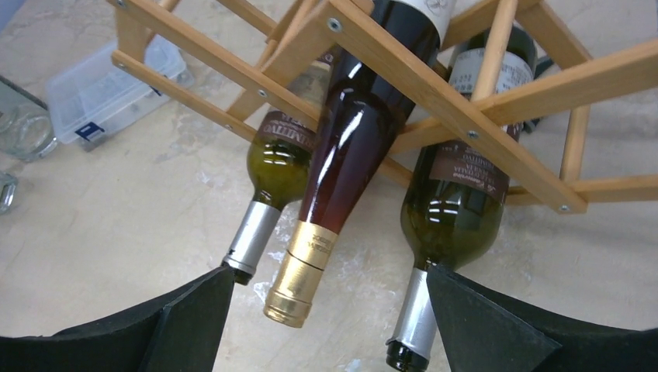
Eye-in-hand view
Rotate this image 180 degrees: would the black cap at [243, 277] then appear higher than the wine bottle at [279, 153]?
Yes

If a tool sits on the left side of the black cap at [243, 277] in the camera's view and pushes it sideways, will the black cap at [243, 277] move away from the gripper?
No

